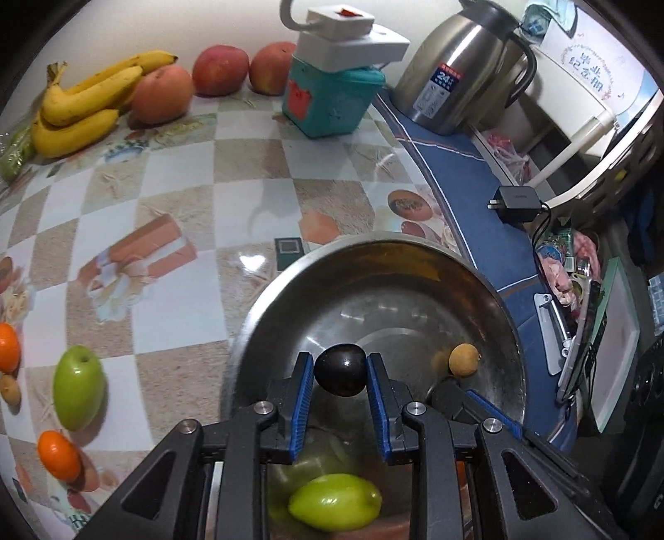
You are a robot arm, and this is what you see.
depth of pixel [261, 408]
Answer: Roughly 7.8 cm.
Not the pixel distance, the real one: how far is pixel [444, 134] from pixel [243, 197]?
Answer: Roughly 35.7 cm.
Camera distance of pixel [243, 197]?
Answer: Somewhere near 17.9 cm.
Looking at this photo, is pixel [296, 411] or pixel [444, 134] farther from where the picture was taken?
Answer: Pixel [444, 134] is more distant.
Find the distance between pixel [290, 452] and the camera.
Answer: 6.4 cm.
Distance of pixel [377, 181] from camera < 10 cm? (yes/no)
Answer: no
